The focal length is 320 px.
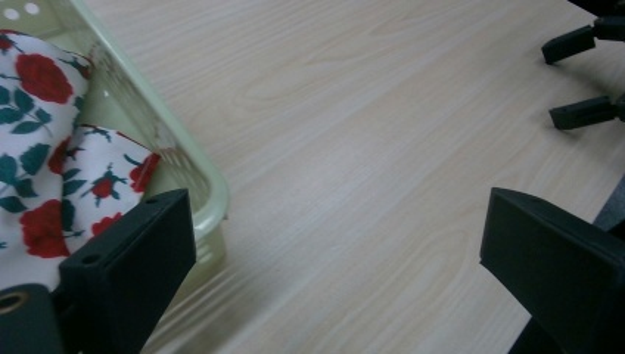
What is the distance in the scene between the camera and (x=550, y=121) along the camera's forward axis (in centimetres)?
29.8

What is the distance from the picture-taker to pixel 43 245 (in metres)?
0.162

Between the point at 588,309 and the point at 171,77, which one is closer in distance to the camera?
the point at 588,309

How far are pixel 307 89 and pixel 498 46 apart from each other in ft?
0.748

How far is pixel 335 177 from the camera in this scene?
24.1 cm

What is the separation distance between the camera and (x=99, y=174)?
200mm

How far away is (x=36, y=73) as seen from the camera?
198 millimetres

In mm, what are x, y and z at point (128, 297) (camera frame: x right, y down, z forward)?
(-37, 24, 64)

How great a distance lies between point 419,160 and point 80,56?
0.908ft

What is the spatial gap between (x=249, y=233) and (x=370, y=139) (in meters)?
0.123

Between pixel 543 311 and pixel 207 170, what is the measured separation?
12.2 centimetres

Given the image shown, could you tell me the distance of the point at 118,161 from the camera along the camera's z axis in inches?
8.16

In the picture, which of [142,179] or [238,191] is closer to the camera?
[142,179]

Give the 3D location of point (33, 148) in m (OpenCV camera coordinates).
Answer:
(-0.155, -0.016, 0.176)

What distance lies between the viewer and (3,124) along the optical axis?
0.174m

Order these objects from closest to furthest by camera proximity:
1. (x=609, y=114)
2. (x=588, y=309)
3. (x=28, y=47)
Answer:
(x=588, y=309), (x=28, y=47), (x=609, y=114)

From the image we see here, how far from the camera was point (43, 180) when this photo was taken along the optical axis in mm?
178
